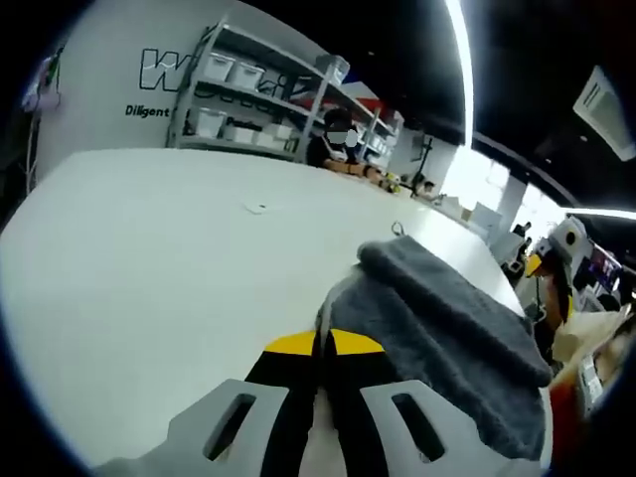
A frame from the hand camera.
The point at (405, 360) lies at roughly 5.4 inches from the camera.
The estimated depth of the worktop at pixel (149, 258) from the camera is 5.5 inches.
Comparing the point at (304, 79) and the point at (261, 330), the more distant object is the point at (304, 79).
